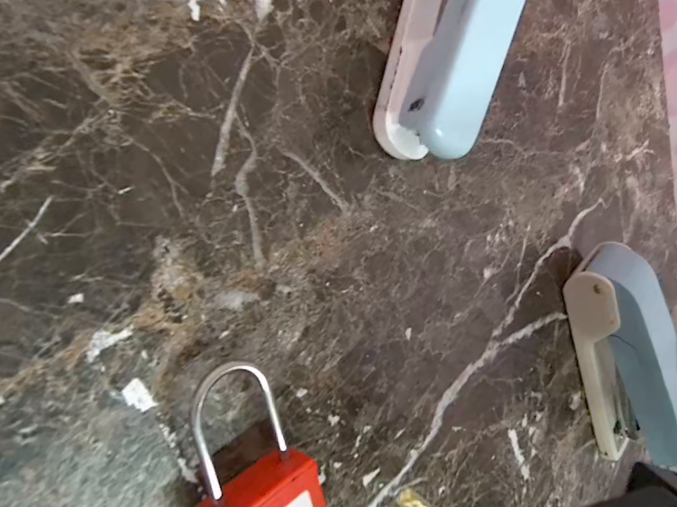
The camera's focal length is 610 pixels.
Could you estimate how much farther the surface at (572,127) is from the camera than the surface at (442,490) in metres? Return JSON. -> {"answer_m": 0.074}
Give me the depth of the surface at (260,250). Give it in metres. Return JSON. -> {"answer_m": 0.226}
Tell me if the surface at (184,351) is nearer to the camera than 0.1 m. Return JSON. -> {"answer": false}
